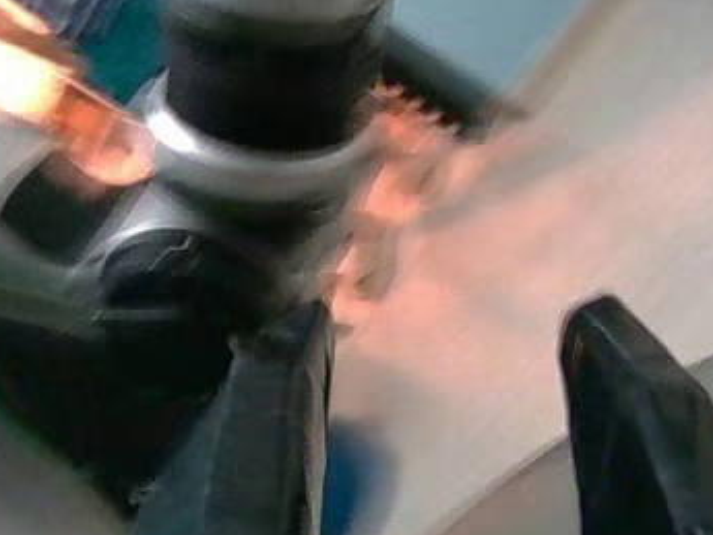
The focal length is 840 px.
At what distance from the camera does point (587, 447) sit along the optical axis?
3.64 inches

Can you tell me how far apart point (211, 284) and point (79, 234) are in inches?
2.28

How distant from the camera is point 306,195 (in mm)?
215

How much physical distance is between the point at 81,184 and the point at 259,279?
77mm

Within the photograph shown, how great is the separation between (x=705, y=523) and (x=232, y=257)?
170 mm

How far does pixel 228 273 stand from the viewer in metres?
0.22

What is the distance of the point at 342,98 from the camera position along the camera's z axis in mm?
205

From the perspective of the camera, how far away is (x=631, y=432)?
3.15 inches

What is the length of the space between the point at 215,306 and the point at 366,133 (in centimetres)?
6.1

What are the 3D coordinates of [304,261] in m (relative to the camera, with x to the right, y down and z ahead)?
(-0.014, -0.002, 0.234)

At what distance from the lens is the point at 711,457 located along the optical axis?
0.242 feet

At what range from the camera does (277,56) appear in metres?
0.19

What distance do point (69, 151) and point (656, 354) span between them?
22.6cm

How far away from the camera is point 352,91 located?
0.21 m

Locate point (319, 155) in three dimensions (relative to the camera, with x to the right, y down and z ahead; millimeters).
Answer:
(-9, -28, 214)

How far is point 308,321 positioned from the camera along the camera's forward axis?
0.325ft

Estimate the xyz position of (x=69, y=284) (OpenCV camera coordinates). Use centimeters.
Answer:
(-8.5, 0.5, 25.1)

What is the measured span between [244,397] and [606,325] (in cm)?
4.2
